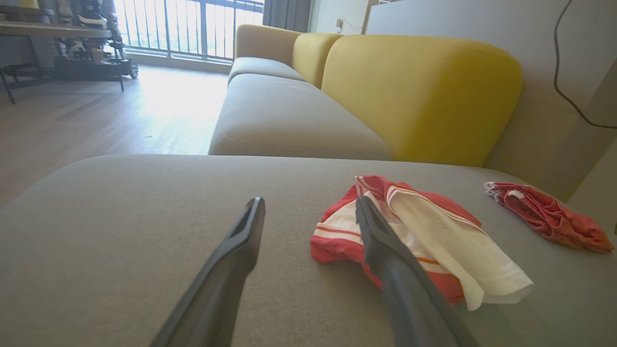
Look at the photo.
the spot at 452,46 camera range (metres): 0.66
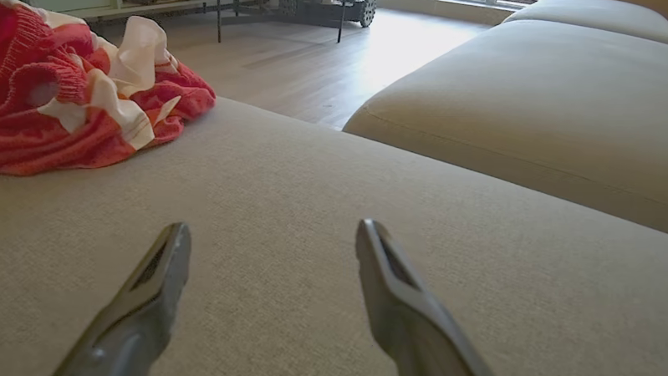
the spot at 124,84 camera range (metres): 0.35
